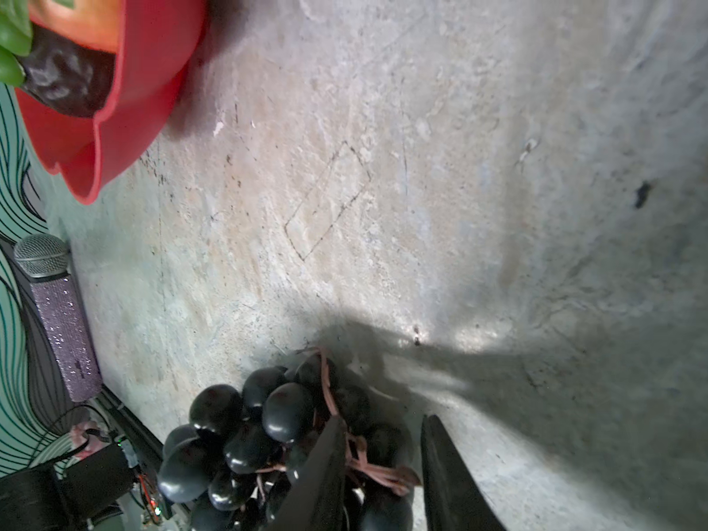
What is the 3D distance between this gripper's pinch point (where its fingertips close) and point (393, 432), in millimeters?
28

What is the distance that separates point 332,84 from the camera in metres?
0.111

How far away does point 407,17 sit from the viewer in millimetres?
88

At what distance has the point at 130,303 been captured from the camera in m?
0.337

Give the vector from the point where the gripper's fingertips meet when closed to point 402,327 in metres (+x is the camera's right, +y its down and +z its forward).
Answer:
(0.010, -0.027, 0.018)

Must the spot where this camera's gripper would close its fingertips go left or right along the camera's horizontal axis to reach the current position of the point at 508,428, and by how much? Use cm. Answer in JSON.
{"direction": "right", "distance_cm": 4.2}

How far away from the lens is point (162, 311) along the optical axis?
28.1 centimetres

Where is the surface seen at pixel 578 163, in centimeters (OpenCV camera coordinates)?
(5.5, -2.4, 6.8)

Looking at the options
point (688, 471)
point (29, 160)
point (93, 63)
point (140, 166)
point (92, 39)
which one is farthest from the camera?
point (29, 160)

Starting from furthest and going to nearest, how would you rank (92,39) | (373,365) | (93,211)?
1. (93,211)
2. (92,39)
3. (373,365)

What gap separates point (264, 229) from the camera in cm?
15.7

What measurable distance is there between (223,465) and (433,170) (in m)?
0.131

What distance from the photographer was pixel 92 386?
1.679ft

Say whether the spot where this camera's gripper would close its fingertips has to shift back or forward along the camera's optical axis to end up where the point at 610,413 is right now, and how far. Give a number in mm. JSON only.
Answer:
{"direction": "back", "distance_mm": 21}

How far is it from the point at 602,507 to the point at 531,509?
0.022m

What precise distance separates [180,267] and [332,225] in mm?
164

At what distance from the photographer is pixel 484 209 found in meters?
0.084

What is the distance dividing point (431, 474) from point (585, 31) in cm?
10.6

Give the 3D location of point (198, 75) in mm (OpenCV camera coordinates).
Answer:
(-82, -95, 167)

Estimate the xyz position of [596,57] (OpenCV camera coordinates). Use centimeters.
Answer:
(5.5, -4.4, 6.2)

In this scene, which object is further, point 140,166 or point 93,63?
point 140,166

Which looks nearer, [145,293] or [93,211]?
[145,293]

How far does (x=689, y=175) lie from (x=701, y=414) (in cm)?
5.2

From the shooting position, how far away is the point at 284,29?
0.121 m

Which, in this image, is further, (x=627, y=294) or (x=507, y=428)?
(x=507, y=428)

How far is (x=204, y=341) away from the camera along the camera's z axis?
0.236 m

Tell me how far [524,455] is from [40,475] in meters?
0.509
